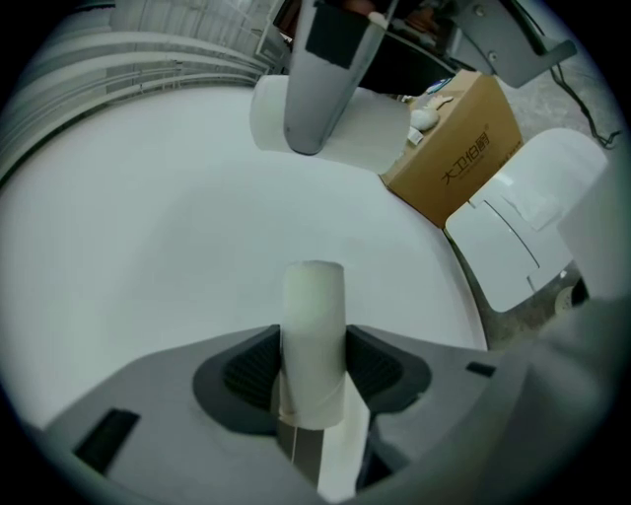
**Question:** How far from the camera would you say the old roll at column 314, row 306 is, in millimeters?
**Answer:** 90 millimeters.

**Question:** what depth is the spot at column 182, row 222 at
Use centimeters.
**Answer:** 17.1 centimeters.

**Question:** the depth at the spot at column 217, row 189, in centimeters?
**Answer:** 22.3 centimeters.

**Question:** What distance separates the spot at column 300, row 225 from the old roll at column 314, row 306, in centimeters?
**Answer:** 19.2 centimeters.

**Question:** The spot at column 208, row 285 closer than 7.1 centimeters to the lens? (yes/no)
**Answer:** No.

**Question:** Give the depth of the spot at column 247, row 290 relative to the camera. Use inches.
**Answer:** 6.7 inches.

